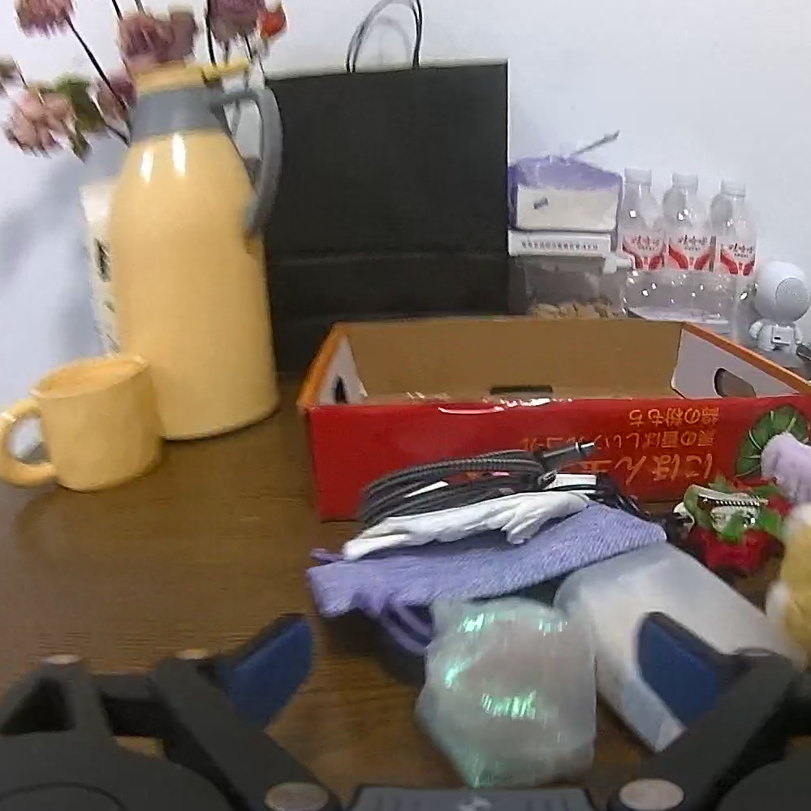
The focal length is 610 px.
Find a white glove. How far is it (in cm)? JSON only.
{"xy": [472, 522], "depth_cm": 24.5}
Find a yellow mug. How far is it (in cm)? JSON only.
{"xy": [90, 433], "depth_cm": 36.6}
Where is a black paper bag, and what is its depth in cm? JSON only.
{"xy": [390, 196], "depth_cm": 55.2}
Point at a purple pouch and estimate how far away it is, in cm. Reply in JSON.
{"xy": [480, 563], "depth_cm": 23.7}
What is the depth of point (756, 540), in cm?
28.7
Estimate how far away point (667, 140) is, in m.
0.632
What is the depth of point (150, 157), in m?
0.377
